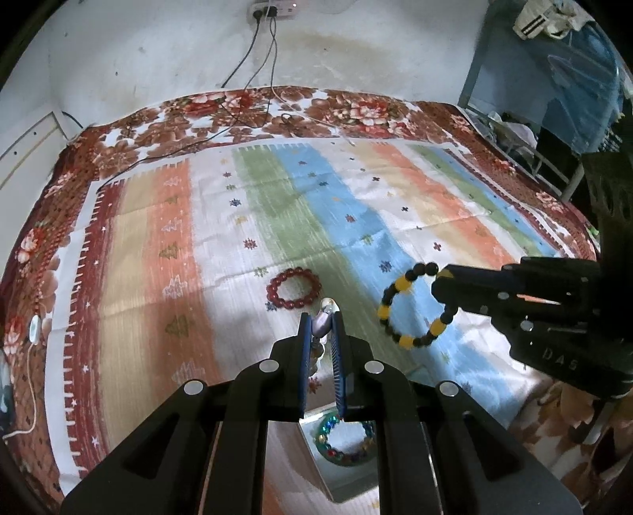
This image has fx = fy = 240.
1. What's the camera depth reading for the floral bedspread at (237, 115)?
70.8 cm.
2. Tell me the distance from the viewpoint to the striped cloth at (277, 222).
42.2 cm.
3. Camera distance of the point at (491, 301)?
10.8 cm.
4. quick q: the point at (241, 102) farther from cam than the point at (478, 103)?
No.
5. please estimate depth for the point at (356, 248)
40.6 cm.
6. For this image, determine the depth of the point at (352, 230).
43.1 cm.
